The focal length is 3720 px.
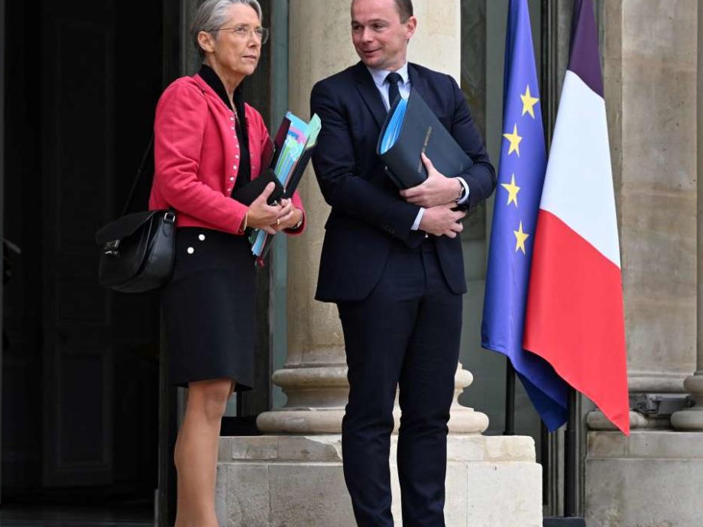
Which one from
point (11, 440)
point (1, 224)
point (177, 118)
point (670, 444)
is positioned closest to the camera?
point (177, 118)

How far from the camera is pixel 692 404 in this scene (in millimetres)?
19021

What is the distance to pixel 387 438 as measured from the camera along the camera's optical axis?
40.2 feet

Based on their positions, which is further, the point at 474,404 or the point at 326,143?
the point at 474,404

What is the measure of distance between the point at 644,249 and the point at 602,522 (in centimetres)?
146

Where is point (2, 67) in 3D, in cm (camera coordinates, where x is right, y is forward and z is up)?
(-225, 2400, 126)

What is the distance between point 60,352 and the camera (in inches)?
1142

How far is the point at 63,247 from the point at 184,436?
17811 millimetres

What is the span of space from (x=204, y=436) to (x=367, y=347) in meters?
0.98

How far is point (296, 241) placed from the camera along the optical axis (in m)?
15.5

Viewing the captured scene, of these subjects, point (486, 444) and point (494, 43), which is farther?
point (494, 43)

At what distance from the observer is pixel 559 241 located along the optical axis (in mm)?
16542

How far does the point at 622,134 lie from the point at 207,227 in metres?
8.02

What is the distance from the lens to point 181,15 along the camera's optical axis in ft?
52.6

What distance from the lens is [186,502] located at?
1139 centimetres

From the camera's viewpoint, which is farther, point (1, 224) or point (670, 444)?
point (1, 224)

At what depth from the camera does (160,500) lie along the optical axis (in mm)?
15714

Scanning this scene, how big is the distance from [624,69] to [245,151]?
767cm

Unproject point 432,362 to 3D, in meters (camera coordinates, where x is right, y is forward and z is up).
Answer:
(0.27, 12.41, -0.33)

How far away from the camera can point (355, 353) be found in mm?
12320

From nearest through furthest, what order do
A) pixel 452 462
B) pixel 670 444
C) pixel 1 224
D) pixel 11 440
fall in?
pixel 452 462 < pixel 670 444 < pixel 1 224 < pixel 11 440

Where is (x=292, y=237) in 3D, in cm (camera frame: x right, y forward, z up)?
(-25, 1561, 11)

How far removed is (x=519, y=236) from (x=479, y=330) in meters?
2.64
